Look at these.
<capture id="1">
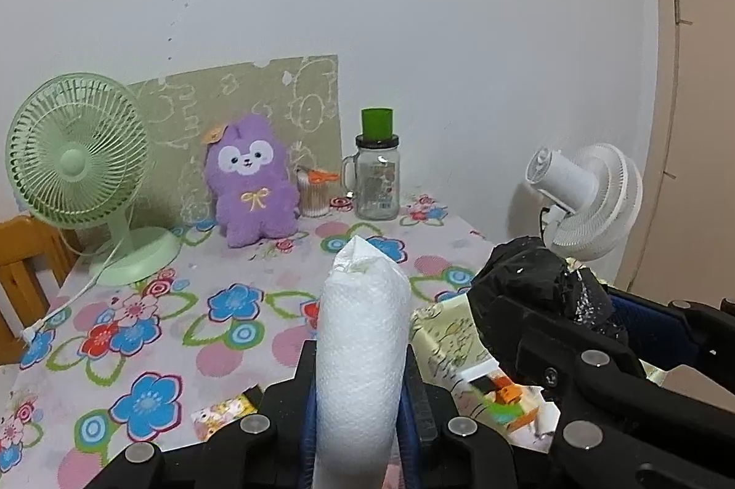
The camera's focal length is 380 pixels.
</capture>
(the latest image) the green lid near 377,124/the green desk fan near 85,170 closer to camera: The green desk fan.
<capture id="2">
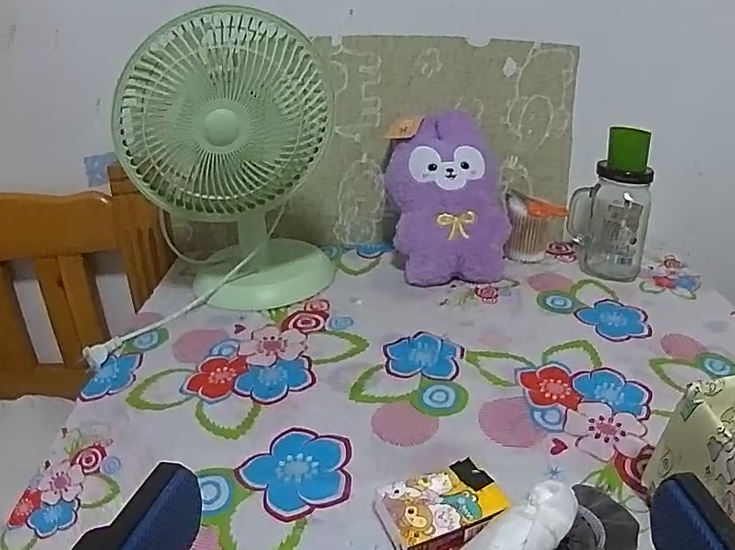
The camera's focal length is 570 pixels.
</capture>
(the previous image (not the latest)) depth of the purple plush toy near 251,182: 0.573 meters.
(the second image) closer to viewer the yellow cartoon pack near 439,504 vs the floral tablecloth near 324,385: The yellow cartoon pack.
